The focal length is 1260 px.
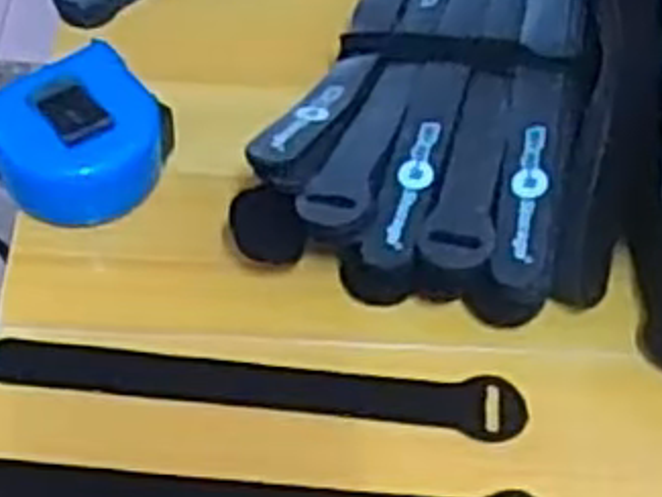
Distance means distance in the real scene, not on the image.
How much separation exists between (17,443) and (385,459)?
0.432ft

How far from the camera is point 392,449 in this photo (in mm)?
455

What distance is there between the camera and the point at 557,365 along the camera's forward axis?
1.564 feet

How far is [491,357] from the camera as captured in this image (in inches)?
18.77

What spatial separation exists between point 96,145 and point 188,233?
51mm

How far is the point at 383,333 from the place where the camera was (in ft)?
1.591

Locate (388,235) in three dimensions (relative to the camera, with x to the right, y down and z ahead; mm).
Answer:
(21, -5, 472)

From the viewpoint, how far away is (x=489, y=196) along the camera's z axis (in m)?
0.479

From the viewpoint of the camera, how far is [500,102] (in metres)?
0.499

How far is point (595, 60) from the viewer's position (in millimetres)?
498

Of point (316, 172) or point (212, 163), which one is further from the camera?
point (212, 163)

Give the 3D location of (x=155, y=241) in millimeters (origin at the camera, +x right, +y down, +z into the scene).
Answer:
(-71, -3, 506)

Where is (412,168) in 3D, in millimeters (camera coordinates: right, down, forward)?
(31, -31, 484)

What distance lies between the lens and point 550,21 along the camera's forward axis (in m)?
0.507

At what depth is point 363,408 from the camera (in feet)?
1.534

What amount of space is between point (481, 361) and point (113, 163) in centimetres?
16.5

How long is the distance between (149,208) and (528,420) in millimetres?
175

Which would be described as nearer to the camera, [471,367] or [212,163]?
[471,367]

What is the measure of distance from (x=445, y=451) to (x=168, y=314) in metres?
0.119

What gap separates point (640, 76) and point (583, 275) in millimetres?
80

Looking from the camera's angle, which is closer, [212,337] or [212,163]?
[212,337]
